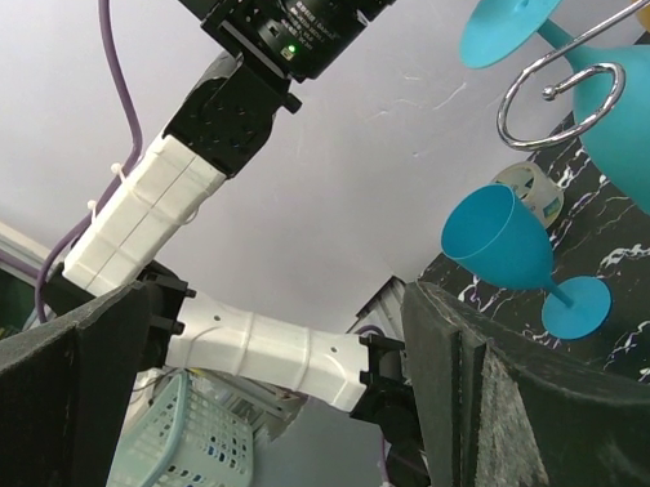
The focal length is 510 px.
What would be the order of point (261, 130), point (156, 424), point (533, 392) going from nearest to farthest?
point (533, 392)
point (261, 130)
point (156, 424)

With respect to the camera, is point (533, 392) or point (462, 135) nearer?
point (533, 392)

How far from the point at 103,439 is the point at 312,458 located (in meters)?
0.701

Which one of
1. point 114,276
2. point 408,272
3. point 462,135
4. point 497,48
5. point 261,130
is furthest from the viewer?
point 408,272

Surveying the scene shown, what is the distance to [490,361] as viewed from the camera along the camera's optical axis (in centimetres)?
8.7

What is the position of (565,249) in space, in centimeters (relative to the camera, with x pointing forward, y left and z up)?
(59.6, -27.8, -0.6)

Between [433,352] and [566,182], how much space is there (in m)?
0.620

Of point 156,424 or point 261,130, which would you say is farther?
point 156,424

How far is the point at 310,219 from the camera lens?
0.781 m

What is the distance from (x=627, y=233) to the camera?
21.36 inches

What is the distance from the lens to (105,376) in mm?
111

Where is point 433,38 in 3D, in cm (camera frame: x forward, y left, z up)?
(69.3, -14.9, 28.2)

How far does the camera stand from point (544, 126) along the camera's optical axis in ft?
2.514

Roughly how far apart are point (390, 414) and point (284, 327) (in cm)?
13.3

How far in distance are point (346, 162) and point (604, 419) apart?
2.326 ft

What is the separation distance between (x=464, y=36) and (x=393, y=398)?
34.3 cm

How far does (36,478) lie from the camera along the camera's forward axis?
0.082 m

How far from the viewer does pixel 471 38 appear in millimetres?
276

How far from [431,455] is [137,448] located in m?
0.980

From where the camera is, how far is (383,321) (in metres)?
0.806

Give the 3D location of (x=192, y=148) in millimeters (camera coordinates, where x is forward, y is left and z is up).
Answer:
(346, 91, 66)

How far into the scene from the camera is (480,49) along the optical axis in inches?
10.30

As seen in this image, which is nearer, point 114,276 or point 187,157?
point 187,157
